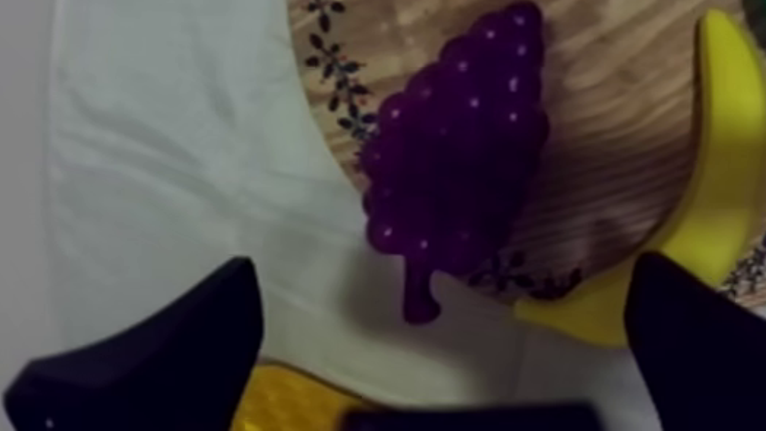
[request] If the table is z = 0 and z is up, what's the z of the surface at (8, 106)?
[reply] Its height is 1.4 inches.
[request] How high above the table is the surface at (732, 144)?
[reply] It's 1.6 inches up.
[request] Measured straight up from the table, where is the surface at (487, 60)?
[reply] Its height is 1.6 inches.
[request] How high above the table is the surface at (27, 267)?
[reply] Its height is 1.0 inches.
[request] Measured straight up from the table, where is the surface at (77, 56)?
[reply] Its height is 0.0 inches.
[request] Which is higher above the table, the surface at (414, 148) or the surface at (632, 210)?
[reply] It's the surface at (414, 148).
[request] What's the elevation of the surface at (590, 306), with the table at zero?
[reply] It's 1.4 inches up.
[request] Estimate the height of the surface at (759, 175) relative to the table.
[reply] Its height is 1.7 inches.
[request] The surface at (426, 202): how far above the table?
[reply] Its height is 2.3 inches.
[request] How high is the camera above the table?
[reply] The camera is at 10.1 inches.
